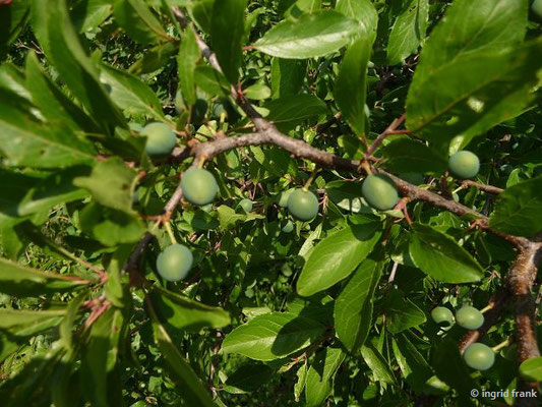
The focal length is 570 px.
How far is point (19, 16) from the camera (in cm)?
17.2
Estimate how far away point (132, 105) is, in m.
0.17
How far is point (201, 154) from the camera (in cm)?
16.1
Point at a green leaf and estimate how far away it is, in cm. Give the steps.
Location: (308, 36)
Edge pixels: (255, 47), (358, 24)
Span in the image = sqrt((358 - 255)^2 + (47 - 24)^2) = 106 px
Real span ≈ 3.3 cm
Distance from the camera = focal length * real span / span in the image = 570 * 3.3 / 106 = 17.7 cm
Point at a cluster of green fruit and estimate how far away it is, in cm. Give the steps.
Location: (470, 323)
Edge pixels: (443, 306), (489, 367)
Span in the image = sqrt((489 - 443)^2 + (367 - 306)^2) = 76 px
Real span ≈ 2.9 cm
Distance from the camera = focal length * real span / span in the image = 570 * 2.9 / 76 = 21.8 cm
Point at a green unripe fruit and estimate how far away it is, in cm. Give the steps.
Location: (175, 263)
Edge pixels: (162, 276), (187, 247)
Span in the image = sqrt((187 - 162)^2 + (276 - 247)^2) = 38 px
Real span ≈ 1.1 cm
Distance from the camera = focal length * real span / span in the image = 570 * 1.1 / 38 = 16.5 cm
